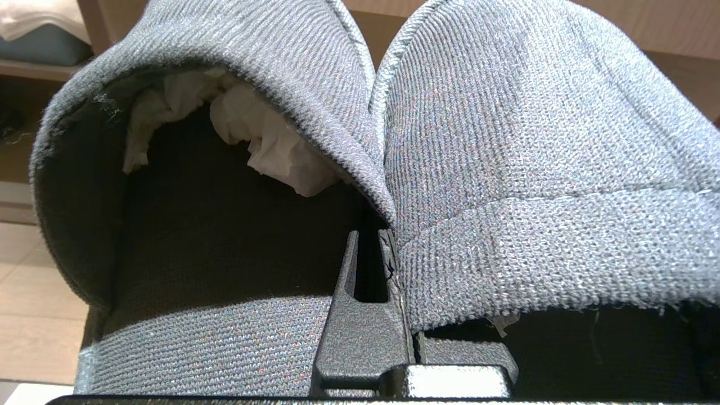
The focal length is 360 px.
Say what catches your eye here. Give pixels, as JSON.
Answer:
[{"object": "slippers", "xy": [450, 140]}]

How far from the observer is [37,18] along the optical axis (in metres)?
0.64

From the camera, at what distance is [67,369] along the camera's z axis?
68.6cm

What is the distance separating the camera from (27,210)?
35.75 inches

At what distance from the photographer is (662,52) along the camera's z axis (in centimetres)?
64.0

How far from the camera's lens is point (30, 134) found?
1081 mm
